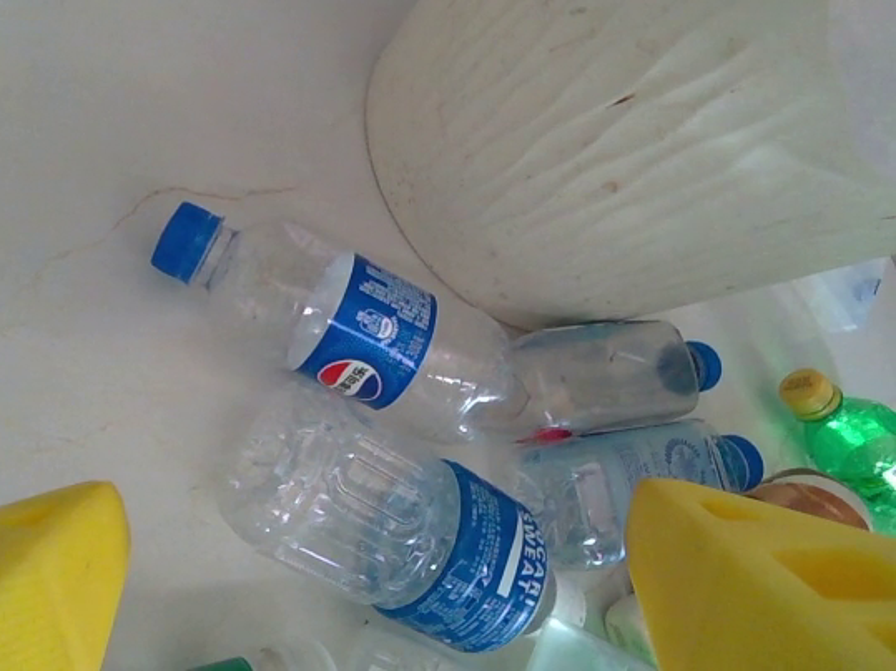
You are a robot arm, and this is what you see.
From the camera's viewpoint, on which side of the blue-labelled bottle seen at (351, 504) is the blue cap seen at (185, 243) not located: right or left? right
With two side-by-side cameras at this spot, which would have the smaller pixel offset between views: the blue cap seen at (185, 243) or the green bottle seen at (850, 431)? the green bottle
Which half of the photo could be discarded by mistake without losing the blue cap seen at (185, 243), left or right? right
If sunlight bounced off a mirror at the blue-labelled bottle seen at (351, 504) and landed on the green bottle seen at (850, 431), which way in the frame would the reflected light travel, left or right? right
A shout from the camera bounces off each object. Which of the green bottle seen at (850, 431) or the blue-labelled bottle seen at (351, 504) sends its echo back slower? the green bottle
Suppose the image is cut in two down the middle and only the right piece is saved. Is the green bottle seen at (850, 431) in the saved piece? yes
